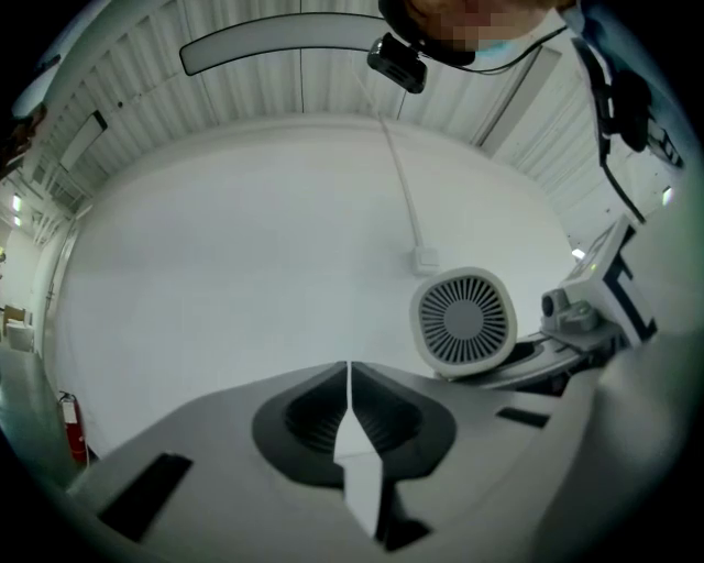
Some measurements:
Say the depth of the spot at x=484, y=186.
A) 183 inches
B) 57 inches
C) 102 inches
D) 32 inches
D)
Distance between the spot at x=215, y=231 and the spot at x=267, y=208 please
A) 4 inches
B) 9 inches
B)
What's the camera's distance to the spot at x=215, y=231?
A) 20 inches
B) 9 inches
A)
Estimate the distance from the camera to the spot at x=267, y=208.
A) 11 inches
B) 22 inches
B)
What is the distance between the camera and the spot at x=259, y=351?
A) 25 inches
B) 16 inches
B)
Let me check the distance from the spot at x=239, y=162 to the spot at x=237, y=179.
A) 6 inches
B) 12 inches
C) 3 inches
A)
